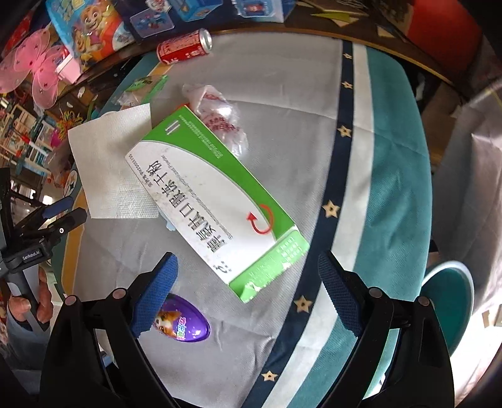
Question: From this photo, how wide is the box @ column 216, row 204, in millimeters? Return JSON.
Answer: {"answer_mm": 70}

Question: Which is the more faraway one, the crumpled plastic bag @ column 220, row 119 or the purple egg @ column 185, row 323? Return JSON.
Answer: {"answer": "crumpled plastic bag"}

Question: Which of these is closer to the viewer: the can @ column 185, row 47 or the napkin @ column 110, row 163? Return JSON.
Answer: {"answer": "napkin"}

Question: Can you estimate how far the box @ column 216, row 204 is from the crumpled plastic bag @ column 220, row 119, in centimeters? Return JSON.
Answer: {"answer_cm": 9.2}

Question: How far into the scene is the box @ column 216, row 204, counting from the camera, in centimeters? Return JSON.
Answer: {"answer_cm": 13.9}

